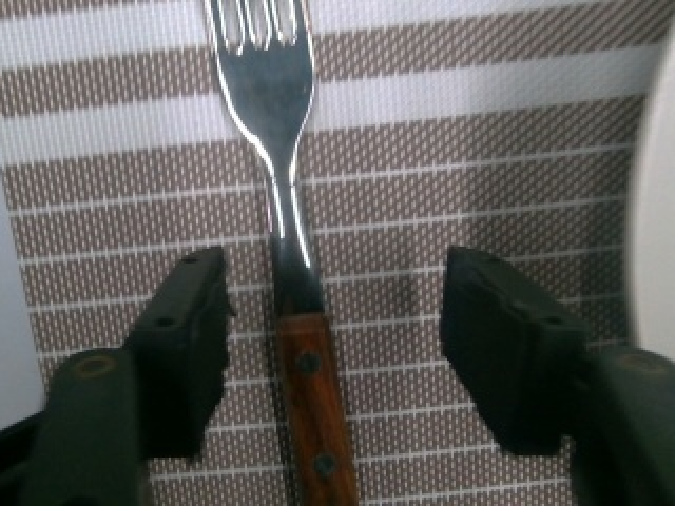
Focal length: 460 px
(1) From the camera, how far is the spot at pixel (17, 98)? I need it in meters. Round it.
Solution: 0.11
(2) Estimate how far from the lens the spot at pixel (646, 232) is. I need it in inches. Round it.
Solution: 4
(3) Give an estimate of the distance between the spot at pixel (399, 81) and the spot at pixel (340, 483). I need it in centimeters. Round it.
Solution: 10
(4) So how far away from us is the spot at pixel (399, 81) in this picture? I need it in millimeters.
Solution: 115
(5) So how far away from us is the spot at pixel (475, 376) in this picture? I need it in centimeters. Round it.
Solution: 8
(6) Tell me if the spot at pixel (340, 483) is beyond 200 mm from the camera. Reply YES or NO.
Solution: NO
